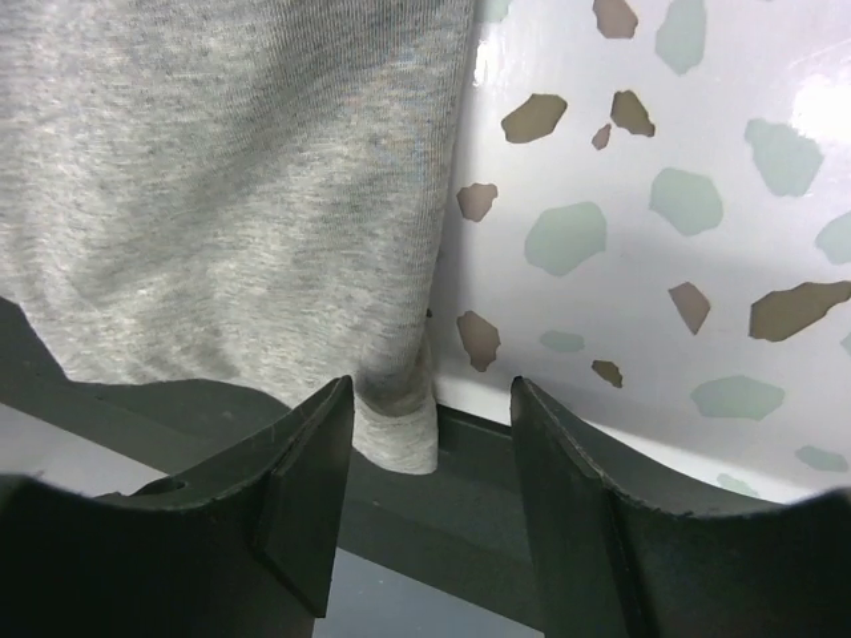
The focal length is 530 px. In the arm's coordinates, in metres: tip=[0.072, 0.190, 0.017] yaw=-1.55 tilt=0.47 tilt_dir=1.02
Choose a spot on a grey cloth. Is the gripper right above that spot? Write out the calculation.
Grey cloth: pixel (226, 166)
Going straight down, the gripper lands at: (446, 366)
Offset right in the image ≈ -0.043 m
Offset up in the image ≈ 0.063 m
Image right, in the arm's axes = (cos(yaw), sin(yaw)) = (cos(-1.55), sin(-1.55)) = (0.021, -1.000)
Image up, in the arm's axes = (-sin(yaw), cos(yaw)) = (1.000, 0.021)
Move = offset right * image right + offset up * image up = -0.043 * (0.021, -1.000) + 0.063 * (1.000, 0.021) = (0.062, 0.044) m
New position = tip + move = (0.072, 0.190) + (0.062, 0.044) = (0.134, 0.234) m
Length of the move = sqrt(0.062^2 + 0.044^2) = 0.076 m
Lined up (within 0.02 m)? 0.076 >= 0.02, so no
